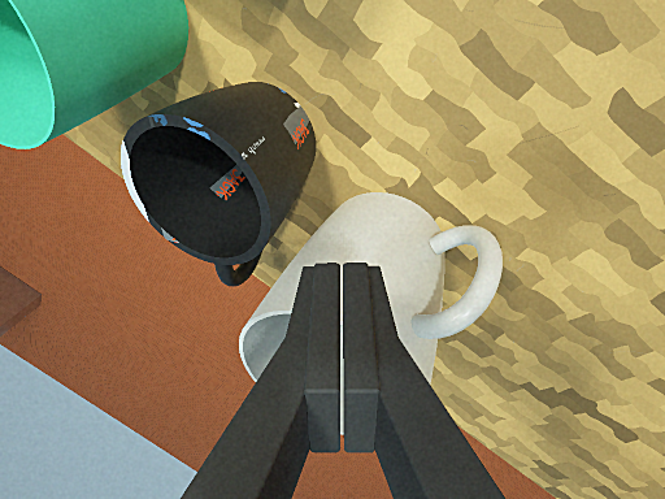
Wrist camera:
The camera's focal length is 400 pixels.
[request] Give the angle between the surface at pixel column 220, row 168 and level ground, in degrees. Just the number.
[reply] 81
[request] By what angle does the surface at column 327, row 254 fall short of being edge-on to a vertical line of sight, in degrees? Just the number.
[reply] 2
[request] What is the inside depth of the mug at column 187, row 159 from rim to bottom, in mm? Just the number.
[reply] 72
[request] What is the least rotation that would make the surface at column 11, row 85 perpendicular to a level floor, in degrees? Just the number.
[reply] 3
